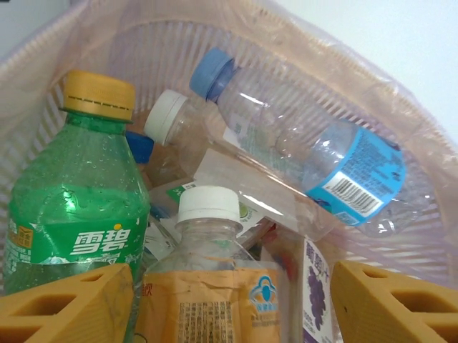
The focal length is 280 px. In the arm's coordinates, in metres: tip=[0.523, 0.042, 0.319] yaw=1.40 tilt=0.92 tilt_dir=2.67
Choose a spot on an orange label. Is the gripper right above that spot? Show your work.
Orange label: pixel (188, 306)
Spot straight below the gripper: (217, 278)
Offset right in the picture: about -0.009 m
Offset up in the picture: about -0.010 m
Picture right, in the arm's axes = (cos(yaw), sin(yaw)) = (cos(1.40), sin(1.40)) = (0.170, 0.985)
Picture up, in the arm's axes = (-sin(yaw), cos(yaw)) = (-0.985, 0.170)
Move = offset right * picture right + offset up * picture up = -0.009 * (0.170, 0.985) + (-0.010) * (-0.985, 0.170) = (0.008, -0.011) m
Goal = tip + move = (0.523, 0.042) + (0.008, -0.011) = (0.531, 0.031) m
Distance to move = sqrt(0.008^2 + (-0.011)^2) = 0.014 m
Lined up (within 0.02 m)? 0.014 < 0.02, so yes
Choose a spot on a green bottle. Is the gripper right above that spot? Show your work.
Green bottle: pixel (79, 209)
Spot straight below the gripper: (217, 278)
Offset right in the picture: about -0.054 m
Offset up in the picture: about 0.027 m
Picture right, in the arm's axes = (cos(yaw), sin(yaw)) = (cos(1.40), sin(1.40)) = (0.170, 0.985)
Picture up, in the arm's axes = (-sin(yaw), cos(yaw)) = (-0.985, 0.170)
Move = offset right * picture right + offset up * picture up = -0.054 * (0.170, 0.985) + 0.027 * (-0.985, 0.170) = (-0.036, -0.049) m
Goal = tip + move = (0.523, 0.042) + (-0.036, -0.049) = (0.487, -0.007) m
Distance to move = sqrt((-0.036)^2 + (-0.049)^2) = 0.061 m
Lined up (within 0.02 m)? 0.061 >= 0.02, so no
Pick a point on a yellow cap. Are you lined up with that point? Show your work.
Yellow cap: pixel (91, 93)
Spot straight below the gripper: (217, 278)
Offset right in the picture: about -0.056 m
Offset up in the picture: about 0.073 m
Picture right, in the arm's axes = (cos(yaw), sin(yaw)) = (cos(1.40), sin(1.40)) = (0.170, 0.985)
Picture up, in the arm's axes = (-sin(yaw), cos(yaw)) = (-0.985, 0.170)
Move = offset right * picture right + offset up * picture up = -0.056 * (0.170, 0.985) + 0.073 * (-0.985, 0.170) = (-0.081, -0.043) m
Goal = tip + move = (0.523, 0.042) + (-0.081, -0.043) = (0.442, -0.001) m
Distance to move = sqrt((-0.081)^2 + (-0.043)^2) = 0.092 m
Lined up (within 0.02 m)? 0.092 >= 0.02, so no
